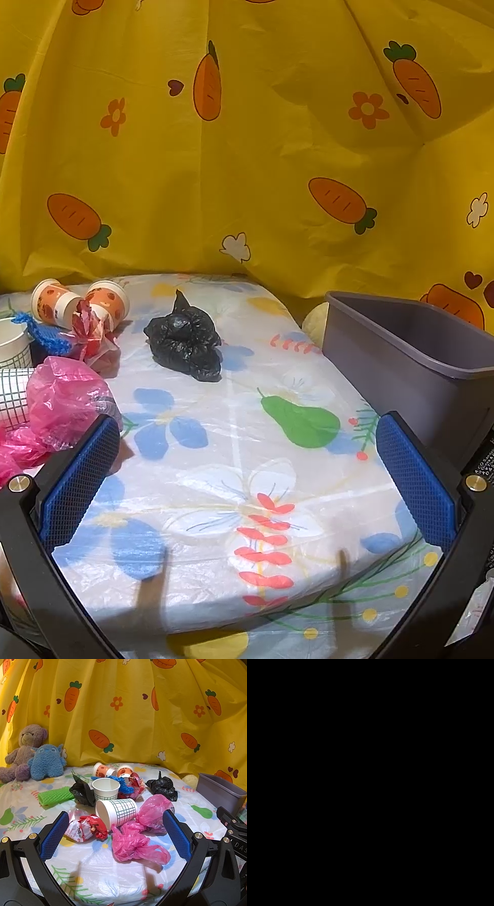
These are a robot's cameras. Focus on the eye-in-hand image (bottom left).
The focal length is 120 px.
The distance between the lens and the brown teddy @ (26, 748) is 45.3 centimeters.
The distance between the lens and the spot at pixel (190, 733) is 59.6 centimeters.
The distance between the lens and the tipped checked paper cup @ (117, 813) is 22.2 centimeters.
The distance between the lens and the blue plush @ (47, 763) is 43.9 centimeters.
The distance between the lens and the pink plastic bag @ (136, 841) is 16.3 centimeters.
